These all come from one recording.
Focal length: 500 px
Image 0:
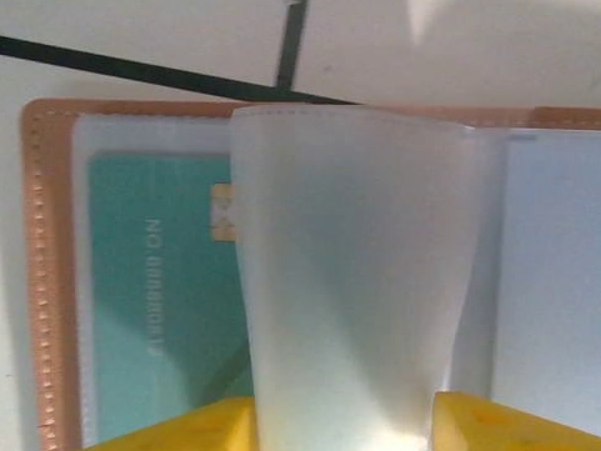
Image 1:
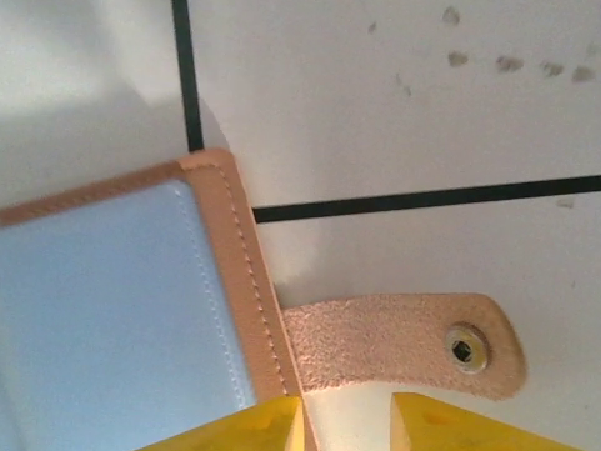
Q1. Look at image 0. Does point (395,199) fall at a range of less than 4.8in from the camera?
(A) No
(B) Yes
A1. B

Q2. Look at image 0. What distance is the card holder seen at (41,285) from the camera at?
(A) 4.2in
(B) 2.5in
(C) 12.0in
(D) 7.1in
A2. A

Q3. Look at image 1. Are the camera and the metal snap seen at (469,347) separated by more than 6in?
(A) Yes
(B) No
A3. B

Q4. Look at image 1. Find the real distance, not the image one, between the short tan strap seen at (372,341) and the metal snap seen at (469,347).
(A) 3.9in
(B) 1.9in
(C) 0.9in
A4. C

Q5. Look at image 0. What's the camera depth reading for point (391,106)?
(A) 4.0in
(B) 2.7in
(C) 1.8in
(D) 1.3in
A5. A

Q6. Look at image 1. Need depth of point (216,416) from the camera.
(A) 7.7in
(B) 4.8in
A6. B

